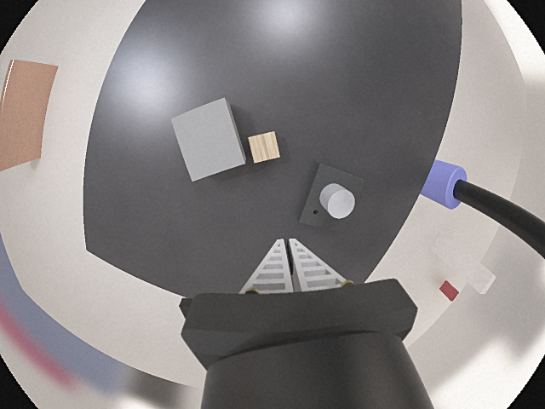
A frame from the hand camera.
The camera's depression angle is 68 degrees.
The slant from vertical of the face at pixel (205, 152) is 90 degrees.
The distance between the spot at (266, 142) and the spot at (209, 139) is 58 millimeters.
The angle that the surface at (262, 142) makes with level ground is 0 degrees.
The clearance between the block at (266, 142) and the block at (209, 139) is 9 millimeters.
